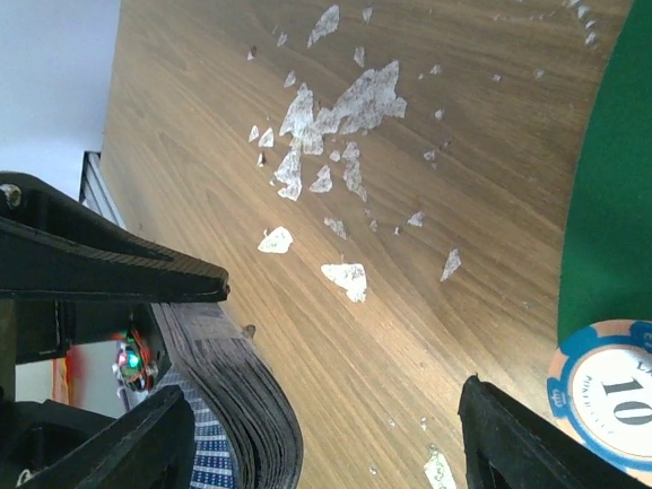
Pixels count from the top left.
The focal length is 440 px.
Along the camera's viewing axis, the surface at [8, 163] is 58.3 cm out.
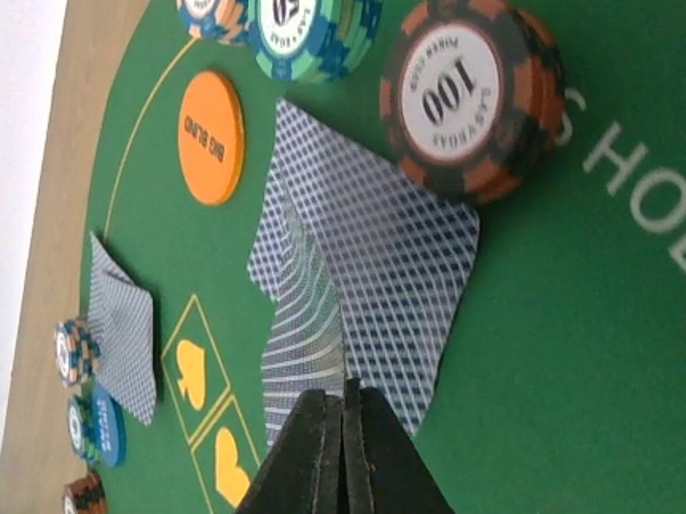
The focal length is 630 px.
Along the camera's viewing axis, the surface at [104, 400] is 36.1 cm out.
